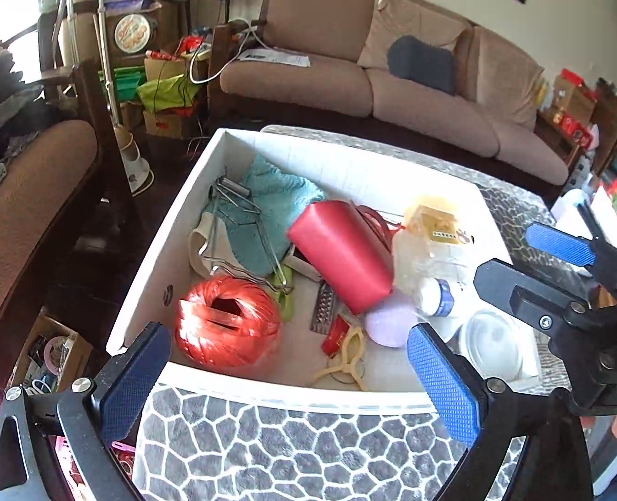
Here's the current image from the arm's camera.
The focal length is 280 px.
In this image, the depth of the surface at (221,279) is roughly 23.6 centimetres.
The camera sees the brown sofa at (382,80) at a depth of 106.3 centimetres.
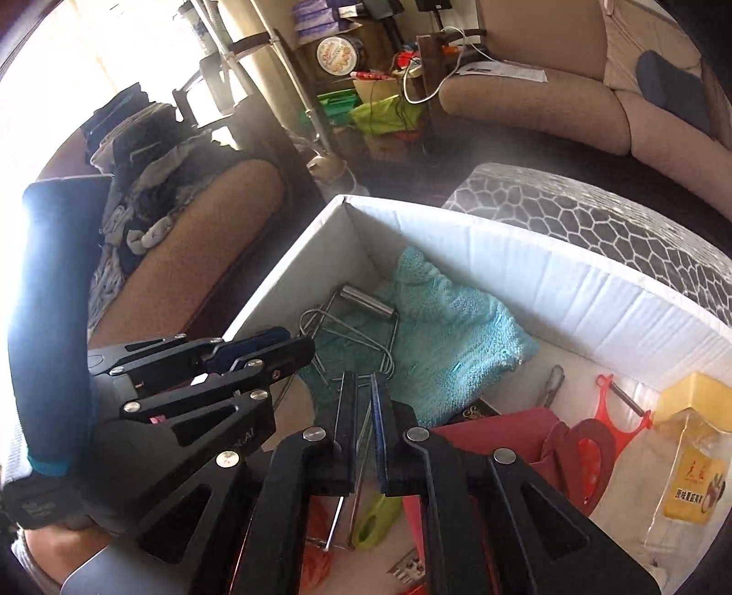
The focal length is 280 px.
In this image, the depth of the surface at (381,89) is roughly 87.8 centimetres.
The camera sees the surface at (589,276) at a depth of 11.7 centimetres.
